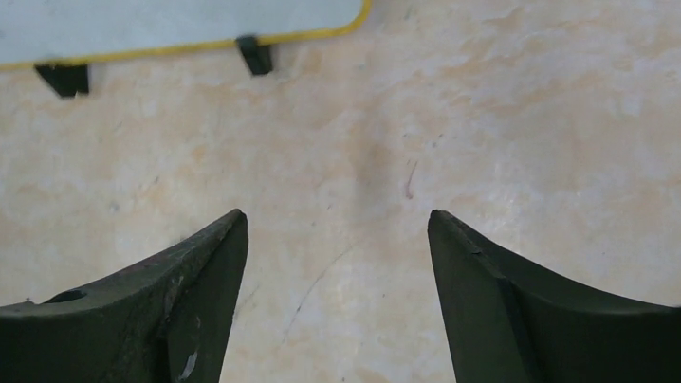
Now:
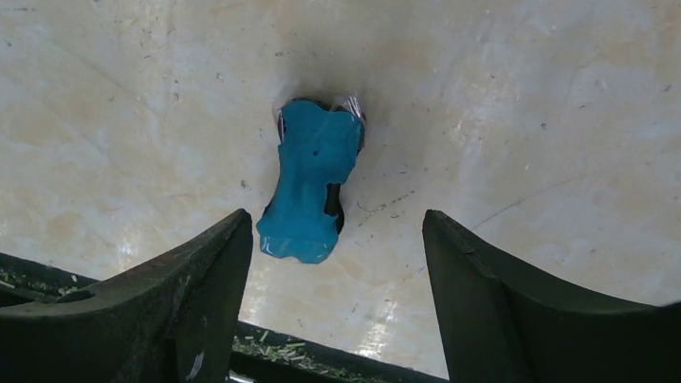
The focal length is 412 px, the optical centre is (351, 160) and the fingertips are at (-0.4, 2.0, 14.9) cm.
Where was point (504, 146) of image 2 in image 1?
[298, 243]
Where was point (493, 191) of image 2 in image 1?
[305, 270]
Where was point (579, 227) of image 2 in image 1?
[366, 280]
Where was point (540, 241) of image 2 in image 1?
[346, 298]
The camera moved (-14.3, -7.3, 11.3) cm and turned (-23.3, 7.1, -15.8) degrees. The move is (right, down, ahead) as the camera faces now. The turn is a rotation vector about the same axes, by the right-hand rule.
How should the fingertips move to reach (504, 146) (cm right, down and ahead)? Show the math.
Same point in image 1: (298, 243)
Lens distortion: small
Corrected for the turn = (298, 243) rotated by (23.3, -7.1, 15.8) degrees = (246, 49)
Shift in x = 246 - 504 = -258 px
Pixels from centre = 246 - 351 = -105 px
Depth = (focal length * move right - pixels from centre * move ahead) / shift = (412 * (-14.3) - (-105) * 11.3) / (-258) = (-5891.6 - (-1186.5)) / (-258) = -4705.1 / (-258) = 18.2 cm
Right of the camera = (x - centre x) * depth / focal length = (504 - 351) * 18.2 / 412 = 6.8 cm
Down from the camera = (y - centre y) * depth / focal length = (146 - 160) * 18.2 / 412 = -0.6 cm
Offset = (right, down, depth) - fingertips = (6.8, -0.6, 18.2) - (-0.4, 2.0, 14.9) = (7.2, -2.6, 3.3) cm
Between the fingers? no
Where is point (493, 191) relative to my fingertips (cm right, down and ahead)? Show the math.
Same point in image 1: (305, 270)
Lens distortion: small
Corrected for the turn = (305, 270) rotated by (23.3, -7.1, 15.8) degrees = (248, 78)
Shift in x = 248 - 493 = -245 px
Pixels from centre = 248 - 351 = -103 px
Depth = (focal length * move right - pixels from centre * move ahead) / shift = (412 * (-14.3) - (-103) * 11.3) / (-245) = (-5891.6 - (-1163.9)) / (-245) = -4727.7 / (-245) = 19.3 cm
Right of the camera = (x - centre x) * depth / focal length = (493 - 351) * 19.3 / 412 = 6.7 cm
Down from the camera = (y - centre y) * depth / focal length = (191 - 160) * 19.3 / 412 = 1.5 cm
Offset = (right, down, depth) - fingertips = (6.7, 1.5, 19.3) - (-0.4, 2.0, 14.9) = (7.1, -0.5, 4.4) cm
Between the fingers? no
